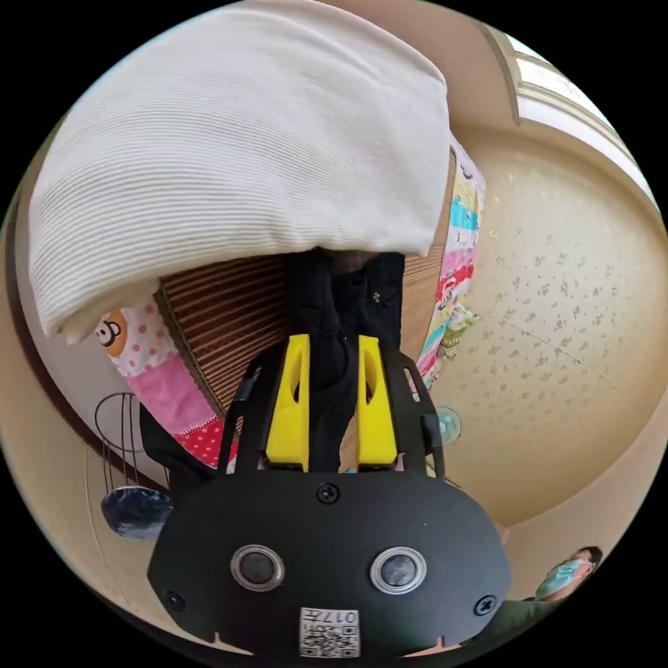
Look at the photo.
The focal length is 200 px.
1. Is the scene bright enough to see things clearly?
Yes, it is well lit with soft light, and most things are clear to see.
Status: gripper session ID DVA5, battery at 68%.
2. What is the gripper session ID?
DVA5
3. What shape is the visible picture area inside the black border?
It is roughly circular, as a fisheye lens produces.
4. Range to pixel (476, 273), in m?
It's 1.067 metres away.
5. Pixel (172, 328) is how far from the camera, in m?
Its depth is about 0.163 metres.
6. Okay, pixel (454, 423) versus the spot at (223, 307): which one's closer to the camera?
I'd say the spot at (223, 307).
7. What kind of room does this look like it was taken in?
It looks like a bedroom, with a bed and patterned wallpaper.
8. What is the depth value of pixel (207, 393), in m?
Roughly 0.219 metres.
